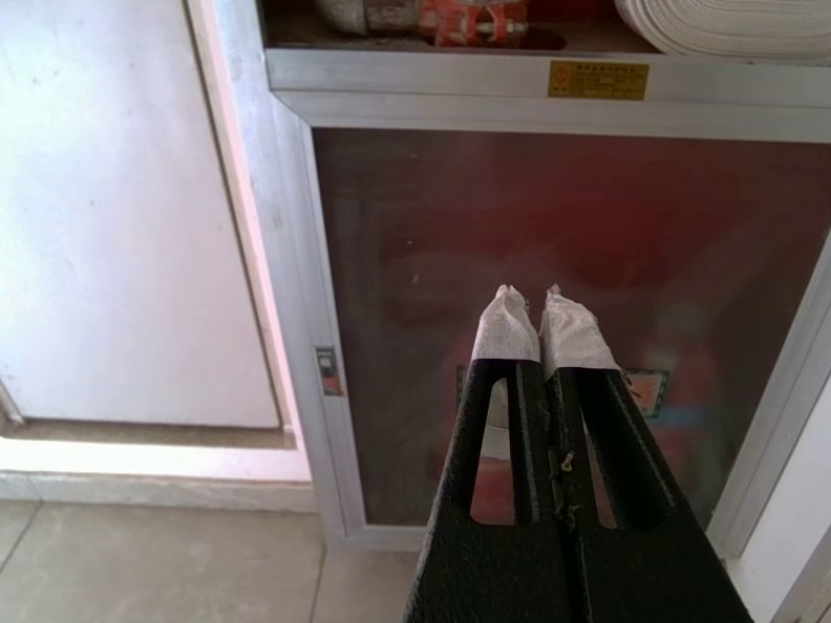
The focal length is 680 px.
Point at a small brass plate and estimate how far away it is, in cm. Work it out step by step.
Position in the image: (597, 79)
Opposite edges: (549, 78), (647, 82)
Size in the image = sqrt((647 - 549)**2 + (82 - 78)**2) = 98 px
Real size ~ 9.0 cm
Depth = focal length * real size / size in the image = 680 * 9.0 / 98 = 62.4 cm
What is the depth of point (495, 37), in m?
0.635
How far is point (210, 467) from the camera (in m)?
1.317
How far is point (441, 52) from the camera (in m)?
0.616
